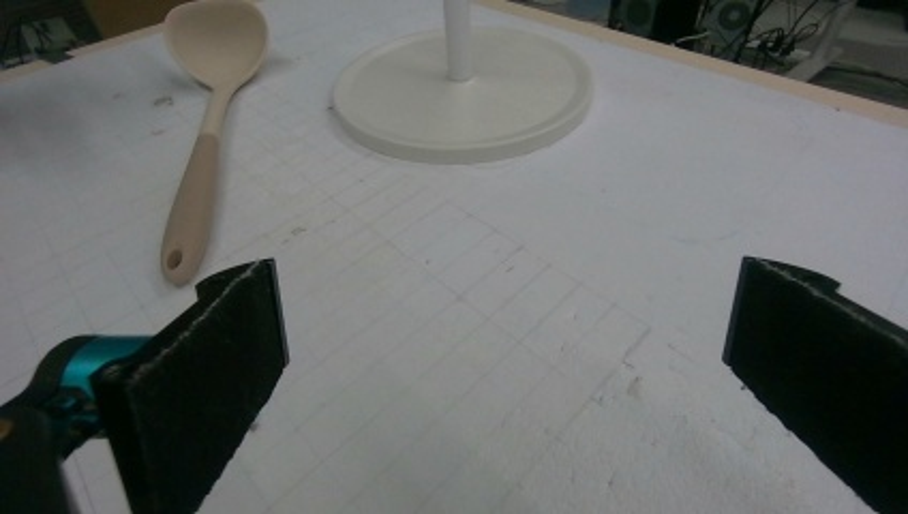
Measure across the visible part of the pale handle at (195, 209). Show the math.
Real size ≈ 2.3 cm
Edge pixels: (174, 204), (213, 214)
Apparent size = √((213 − 174)² + (214 − 204)²) = 40 px
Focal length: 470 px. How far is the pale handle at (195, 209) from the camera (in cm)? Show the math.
Depth = focal length × real size / apparent size = 470 × 2.3 / 40 = 27.0 cm
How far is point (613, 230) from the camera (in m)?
0.258
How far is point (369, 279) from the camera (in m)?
0.243
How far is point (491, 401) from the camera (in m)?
0.192
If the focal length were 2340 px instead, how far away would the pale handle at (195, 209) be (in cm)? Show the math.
Depth = focal length × real size / apparent size = 2340 × 2.3 / 40 = 134.6 cm
